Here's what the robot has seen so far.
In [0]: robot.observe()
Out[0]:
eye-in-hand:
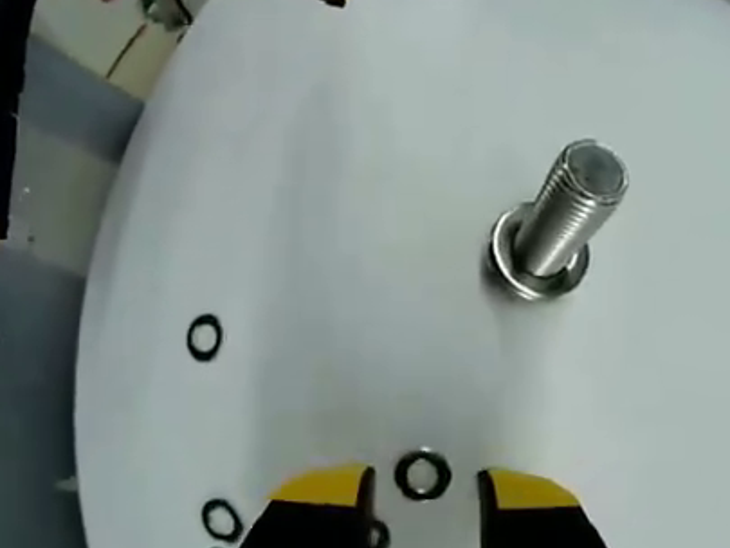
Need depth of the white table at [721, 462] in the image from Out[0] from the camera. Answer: 9cm
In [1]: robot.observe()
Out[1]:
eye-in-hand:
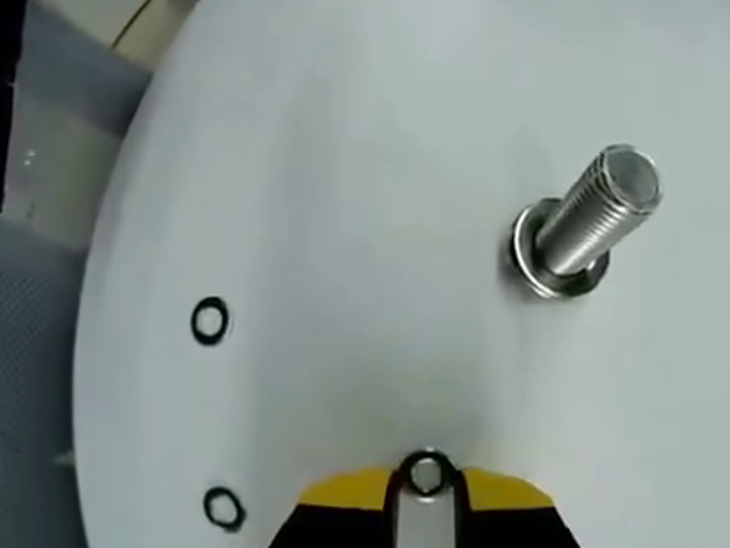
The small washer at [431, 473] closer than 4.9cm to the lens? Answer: No
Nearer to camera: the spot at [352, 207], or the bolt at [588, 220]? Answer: The bolt at [588, 220]
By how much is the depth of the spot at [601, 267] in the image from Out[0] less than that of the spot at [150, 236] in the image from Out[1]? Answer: 3cm
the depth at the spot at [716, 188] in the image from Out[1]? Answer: 13cm
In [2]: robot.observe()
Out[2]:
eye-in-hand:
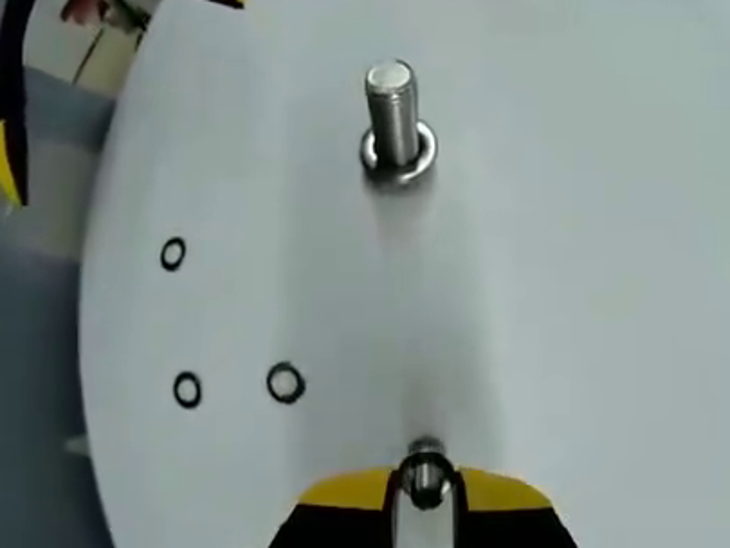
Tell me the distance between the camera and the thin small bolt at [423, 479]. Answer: 12cm
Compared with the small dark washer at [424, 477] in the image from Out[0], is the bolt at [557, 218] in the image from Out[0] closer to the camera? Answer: Yes
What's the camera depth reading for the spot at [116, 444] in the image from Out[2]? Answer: 18cm
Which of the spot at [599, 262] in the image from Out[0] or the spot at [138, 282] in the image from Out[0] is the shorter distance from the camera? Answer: The spot at [599, 262] in the image from Out[0]
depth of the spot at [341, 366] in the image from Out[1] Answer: 13cm
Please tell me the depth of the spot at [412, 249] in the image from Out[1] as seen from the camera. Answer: 14cm
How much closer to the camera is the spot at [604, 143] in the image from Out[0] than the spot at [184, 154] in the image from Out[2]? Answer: 6cm
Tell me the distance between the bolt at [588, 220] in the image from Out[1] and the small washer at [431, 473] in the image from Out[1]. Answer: 9cm
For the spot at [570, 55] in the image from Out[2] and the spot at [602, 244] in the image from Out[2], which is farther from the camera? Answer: The spot at [570, 55] in the image from Out[2]
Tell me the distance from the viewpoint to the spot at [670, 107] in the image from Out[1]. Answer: 15cm
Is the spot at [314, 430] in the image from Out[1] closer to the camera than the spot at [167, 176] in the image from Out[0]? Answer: Yes
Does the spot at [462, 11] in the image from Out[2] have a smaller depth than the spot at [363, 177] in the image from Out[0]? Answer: No
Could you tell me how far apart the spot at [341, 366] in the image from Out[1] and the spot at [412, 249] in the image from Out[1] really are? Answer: 5cm
